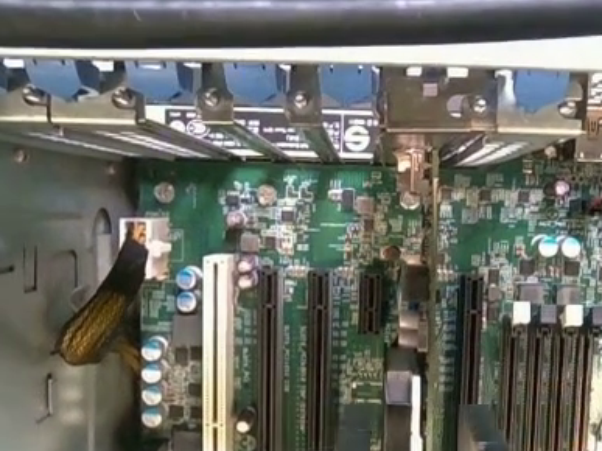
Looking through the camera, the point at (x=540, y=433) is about 24.1 centimetres away.
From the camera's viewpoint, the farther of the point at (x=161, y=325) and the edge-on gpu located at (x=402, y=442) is the point at (x=161, y=325).
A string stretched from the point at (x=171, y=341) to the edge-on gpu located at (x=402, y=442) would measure 11.9 centimetres.
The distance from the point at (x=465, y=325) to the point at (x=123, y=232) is 13.6 centimetres.
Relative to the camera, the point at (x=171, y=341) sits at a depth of 25.9 centimetres.
